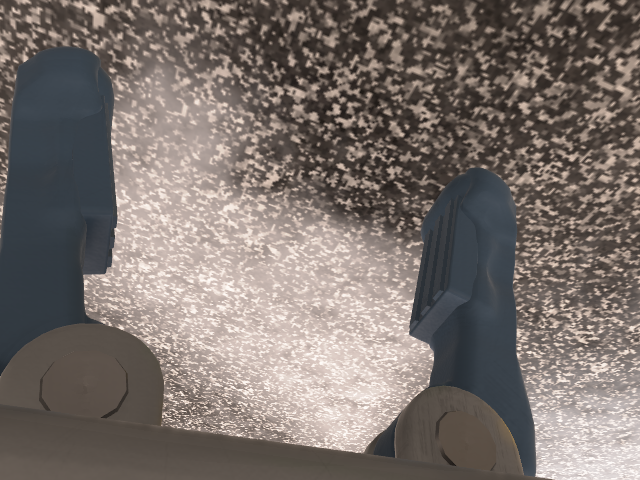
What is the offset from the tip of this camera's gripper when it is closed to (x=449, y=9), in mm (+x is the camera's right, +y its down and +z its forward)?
(87, -122, 212)

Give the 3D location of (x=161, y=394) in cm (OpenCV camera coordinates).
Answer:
(-1.9, 1.8, 6.5)

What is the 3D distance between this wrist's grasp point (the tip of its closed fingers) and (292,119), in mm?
295

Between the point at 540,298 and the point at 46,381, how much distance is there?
522mm

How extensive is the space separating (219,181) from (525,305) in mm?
317

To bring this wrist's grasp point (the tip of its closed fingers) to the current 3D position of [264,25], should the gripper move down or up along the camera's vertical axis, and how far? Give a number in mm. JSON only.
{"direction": "up", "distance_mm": 121}

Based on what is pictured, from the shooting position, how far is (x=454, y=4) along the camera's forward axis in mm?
331

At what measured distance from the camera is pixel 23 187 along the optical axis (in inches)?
3.17

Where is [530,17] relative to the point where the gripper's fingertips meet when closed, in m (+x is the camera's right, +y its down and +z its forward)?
(0.136, -0.116, 0.209)

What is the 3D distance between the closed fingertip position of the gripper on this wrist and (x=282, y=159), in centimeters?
31.9

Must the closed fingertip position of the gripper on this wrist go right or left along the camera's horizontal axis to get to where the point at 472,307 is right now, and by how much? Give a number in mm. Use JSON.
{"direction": "right", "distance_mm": 35}

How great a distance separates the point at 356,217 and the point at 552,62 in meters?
0.20

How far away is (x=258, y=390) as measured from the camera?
2.415 feet

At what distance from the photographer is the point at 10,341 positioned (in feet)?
0.21

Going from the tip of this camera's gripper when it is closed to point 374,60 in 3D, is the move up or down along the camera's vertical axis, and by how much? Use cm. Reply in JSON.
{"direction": "up", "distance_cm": 10.1}

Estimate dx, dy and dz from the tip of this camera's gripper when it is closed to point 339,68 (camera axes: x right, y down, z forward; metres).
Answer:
(0.021, -0.098, 0.251)

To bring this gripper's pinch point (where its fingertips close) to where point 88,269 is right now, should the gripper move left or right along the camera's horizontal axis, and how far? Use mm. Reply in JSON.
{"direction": "left", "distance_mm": 31}

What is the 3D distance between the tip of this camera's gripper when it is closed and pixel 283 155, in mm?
317

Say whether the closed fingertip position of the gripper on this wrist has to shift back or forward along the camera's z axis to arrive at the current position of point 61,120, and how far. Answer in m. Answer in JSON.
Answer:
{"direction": "back", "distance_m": 0.030}

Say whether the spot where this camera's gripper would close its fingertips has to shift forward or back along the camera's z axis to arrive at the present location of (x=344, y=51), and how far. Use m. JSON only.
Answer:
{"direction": "forward", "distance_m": 0.241}
